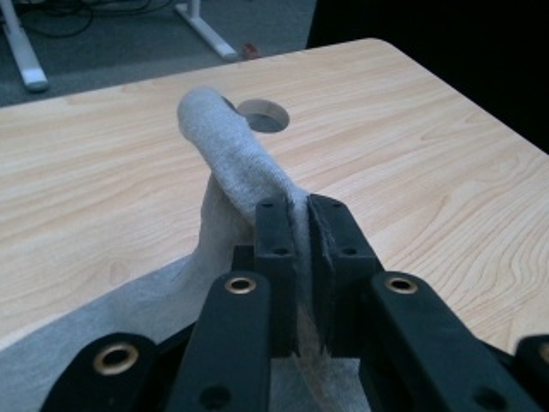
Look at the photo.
Q1. In this picture, how far from the camera is pixel (91, 145) in m?
A1. 0.278 meters.

Q2. What's the distance to pixel (290, 208) from the camera position in m?
A2. 0.109 meters.

Q3. Quick one: depth of pixel (59, 349) in m?
A3. 0.184 meters.

Q4. So how far away from us is pixel (476, 146) in this picture in m?
A4. 0.377 meters.

Q5. Depth ordering question: pixel (263, 19) in front of pixel (33, 187) relative to the camera? Answer yes or no.
A5. No.

